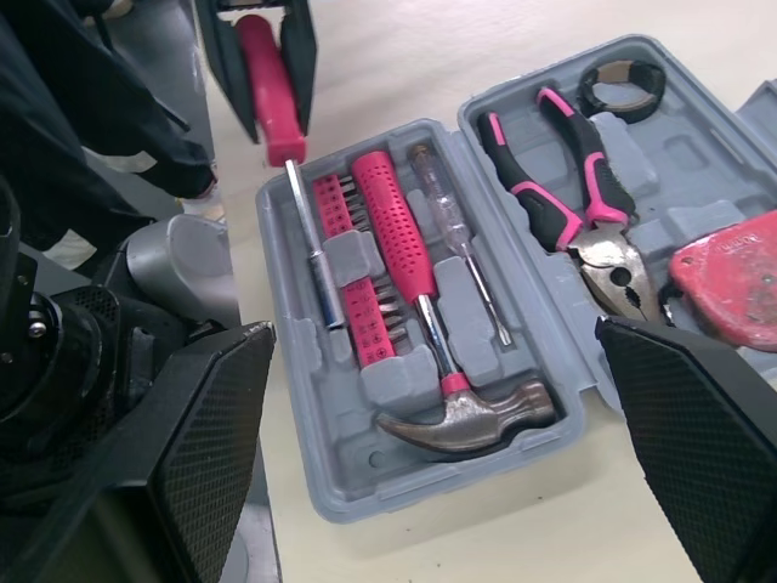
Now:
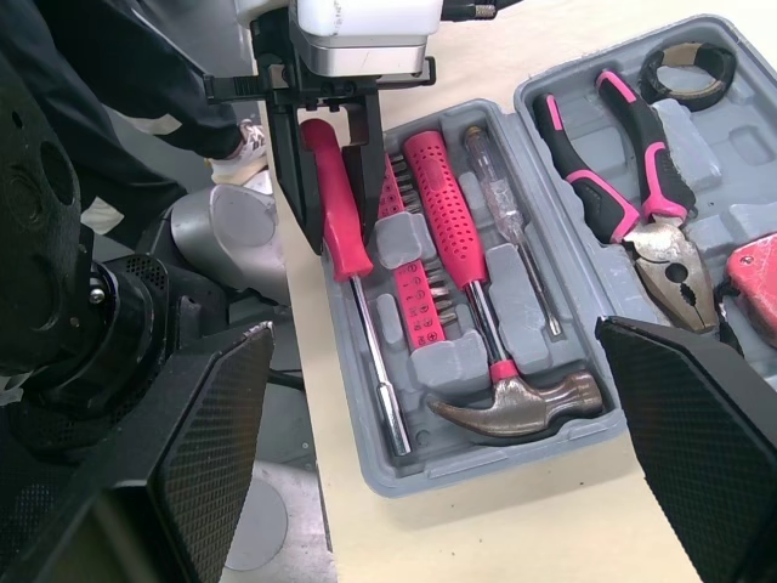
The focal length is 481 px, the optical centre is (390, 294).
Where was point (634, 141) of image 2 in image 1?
[574, 153]
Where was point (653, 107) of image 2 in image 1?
[591, 120]
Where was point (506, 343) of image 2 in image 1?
[457, 355]
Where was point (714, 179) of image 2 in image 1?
[652, 185]
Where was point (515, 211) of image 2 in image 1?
[461, 225]
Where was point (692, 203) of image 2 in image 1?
[632, 209]
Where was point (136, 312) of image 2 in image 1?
[82, 345]
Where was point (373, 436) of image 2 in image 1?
[321, 459]
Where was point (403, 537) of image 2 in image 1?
[357, 566]
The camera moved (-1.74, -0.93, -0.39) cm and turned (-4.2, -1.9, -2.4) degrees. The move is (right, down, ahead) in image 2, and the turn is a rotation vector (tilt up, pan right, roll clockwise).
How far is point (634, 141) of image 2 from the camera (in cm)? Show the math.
In image 1: (574, 153)
Lens distortion: small
Without the rotation = (574, 153) rotated by (4.2, 1.9, 2.4) degrees = (604, 120)
Disparity in x = 604 - 634 = -30 px
Pixels from centre = 604 - 390 = 214 px
Depth = (focal length × move right - pixels from centre × move ahead) / disparity = (481 × (-1.74) - 214 × (-0.39)) / (-30) = (-836.94 - (-83.46)) / (-30) = -753.48 / (-30) = 25.1 cm
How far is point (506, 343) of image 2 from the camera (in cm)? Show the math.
In image 1: (457, 355)
Lens distortion: small
Without the rotation = (457, 355) rotated by (4.2, 1.9, 2.4) degrees = (471, 323)
Disparity in x = 471 - 506 = -35 px
Pixels from centre = 471 - 390 = 81 px
Depth = (focal length × move right - pixels from centre × move ahead) / disparity = (481 × (-1.74) - 81 × (-0.39)) / (-35) = (-836.94 - (-31.59)) / (-35) = -805.35 / (-35) = 23.0 cm
